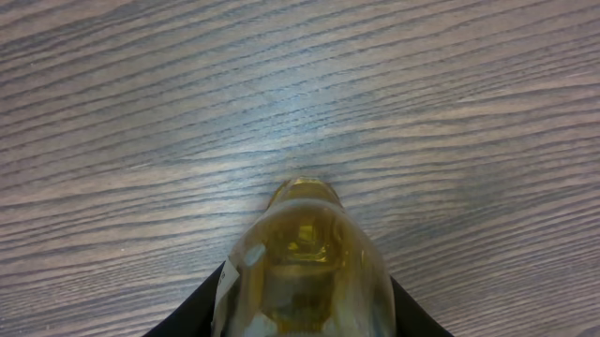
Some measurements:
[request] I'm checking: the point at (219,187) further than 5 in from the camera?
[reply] Yes
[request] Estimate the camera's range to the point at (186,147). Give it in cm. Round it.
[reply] About 19 cm from the camera.
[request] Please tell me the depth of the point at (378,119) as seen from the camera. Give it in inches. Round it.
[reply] Estimated at 8 in.
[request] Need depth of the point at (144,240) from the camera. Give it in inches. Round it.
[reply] 7 in, roughly.
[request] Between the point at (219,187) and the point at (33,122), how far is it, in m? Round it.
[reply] About 0.12 m apart.
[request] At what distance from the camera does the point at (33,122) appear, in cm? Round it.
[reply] 18 cm.
